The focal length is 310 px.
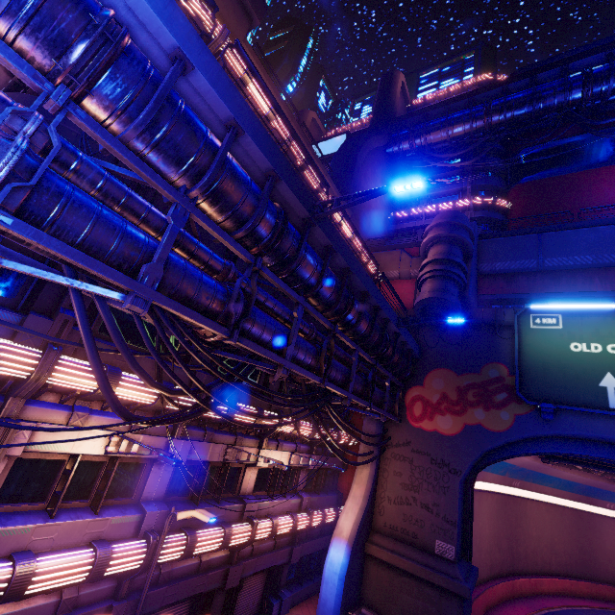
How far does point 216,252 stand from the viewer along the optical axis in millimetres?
12719

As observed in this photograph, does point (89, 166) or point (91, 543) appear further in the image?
point (91, 543)

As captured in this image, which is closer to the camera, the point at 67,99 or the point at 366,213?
the point at 67,99

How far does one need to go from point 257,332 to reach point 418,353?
1467 centimetres

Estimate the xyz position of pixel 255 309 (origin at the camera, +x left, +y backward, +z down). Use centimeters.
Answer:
(155, -909, 7)

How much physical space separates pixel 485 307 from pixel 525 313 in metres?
4.21

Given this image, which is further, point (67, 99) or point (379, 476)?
point (379, 476)

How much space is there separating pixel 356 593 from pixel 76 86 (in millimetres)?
23014

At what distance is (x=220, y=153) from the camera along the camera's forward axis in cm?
679

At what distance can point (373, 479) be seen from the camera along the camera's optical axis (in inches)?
704

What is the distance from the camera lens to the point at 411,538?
17078 millimetres

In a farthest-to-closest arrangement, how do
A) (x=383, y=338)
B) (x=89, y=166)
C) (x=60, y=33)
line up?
(x=383, y=338)
(x=89, y=166)
(x=60, y=33)

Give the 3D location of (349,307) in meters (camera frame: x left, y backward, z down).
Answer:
(-1.68, -12.37, -0.02)

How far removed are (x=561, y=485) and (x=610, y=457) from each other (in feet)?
74.8

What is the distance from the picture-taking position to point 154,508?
10.4 meters

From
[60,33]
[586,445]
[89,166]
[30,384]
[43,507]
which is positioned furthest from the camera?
[586,445]

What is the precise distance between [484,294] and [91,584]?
25391mm

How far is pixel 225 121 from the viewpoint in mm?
7082

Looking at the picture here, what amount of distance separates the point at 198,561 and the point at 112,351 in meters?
10.6

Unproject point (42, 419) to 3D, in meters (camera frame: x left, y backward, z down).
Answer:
(7.03, -8.16, 2.97)

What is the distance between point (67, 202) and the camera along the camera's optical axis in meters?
5.17

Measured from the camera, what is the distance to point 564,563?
31.5m

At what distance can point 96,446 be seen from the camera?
29.4ft
